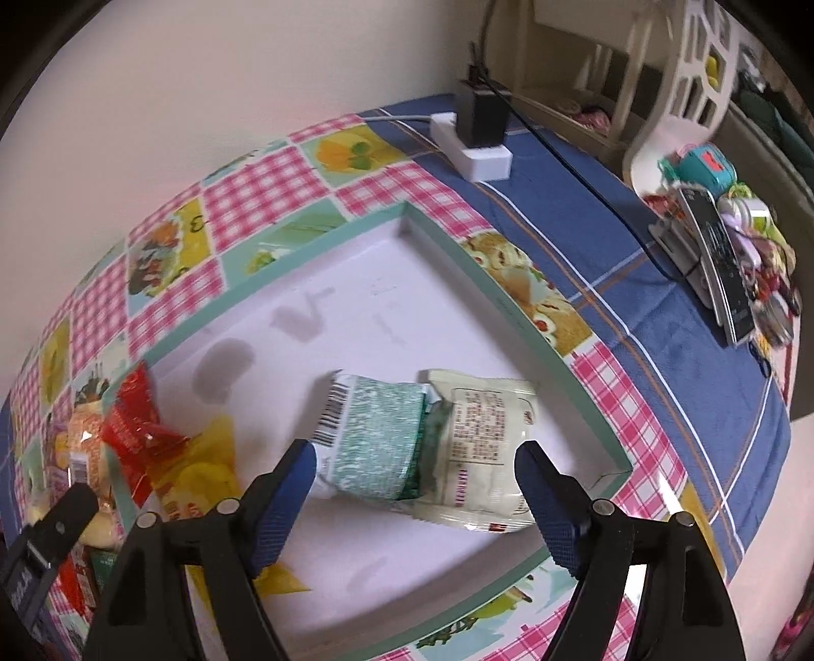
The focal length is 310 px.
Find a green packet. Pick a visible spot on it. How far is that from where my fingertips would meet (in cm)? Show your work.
Where the fingertips would meet: pixel (414, 444), depth: about 12.9 cm
Green packet: pixel (369, 434), depth: about 14.4 cm
Forward = object depth - fingertip depth = 14.4 - 12.9 = 1.5 cm
Right of the fingertips: about -2.1 cm
Down from the fingertips: about 0.0 cm
Distance = sqrt(forward^2 + right^2 + down^2) = sqrt(1.5^2 + (-2.1)^2 + 0.0^2) = 2.6 cm
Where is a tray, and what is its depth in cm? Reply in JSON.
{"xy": [382, 297], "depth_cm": 20.7}
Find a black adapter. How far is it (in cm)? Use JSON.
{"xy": [482, 115], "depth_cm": 20.7}
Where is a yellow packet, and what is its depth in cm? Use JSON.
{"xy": [191, 483], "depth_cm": 11.5}
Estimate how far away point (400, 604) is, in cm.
13.2
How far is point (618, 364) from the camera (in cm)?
18.3
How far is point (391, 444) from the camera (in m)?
0.14
